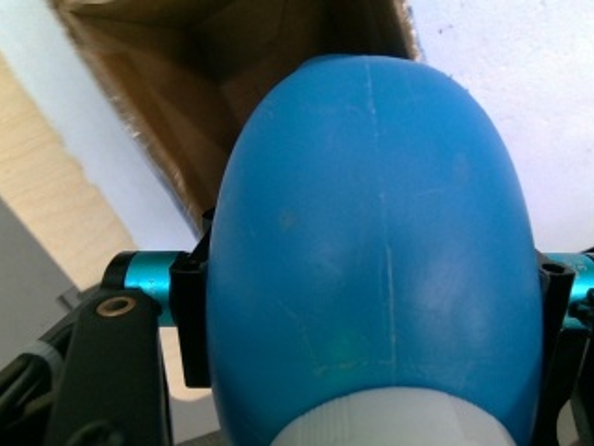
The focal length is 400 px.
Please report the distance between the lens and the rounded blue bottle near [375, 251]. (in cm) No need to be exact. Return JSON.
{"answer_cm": 7}
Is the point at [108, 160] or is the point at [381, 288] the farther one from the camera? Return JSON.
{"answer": "point at [108, 160]"}
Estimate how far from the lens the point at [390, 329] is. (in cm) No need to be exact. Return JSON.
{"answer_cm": 6}
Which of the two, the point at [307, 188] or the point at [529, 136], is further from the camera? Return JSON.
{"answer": "point at [529, 136]"}
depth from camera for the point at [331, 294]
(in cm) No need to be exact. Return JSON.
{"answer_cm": 7}
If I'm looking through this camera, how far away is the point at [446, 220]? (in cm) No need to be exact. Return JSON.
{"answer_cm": 7}
